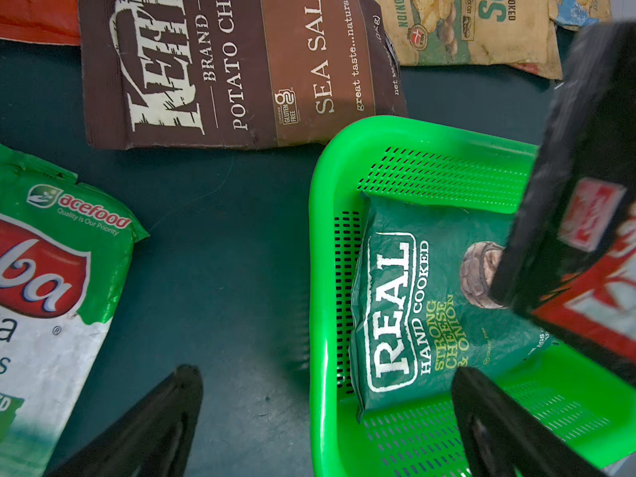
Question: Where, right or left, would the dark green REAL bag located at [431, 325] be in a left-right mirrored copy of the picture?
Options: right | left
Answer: left

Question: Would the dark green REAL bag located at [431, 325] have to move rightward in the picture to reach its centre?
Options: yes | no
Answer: no

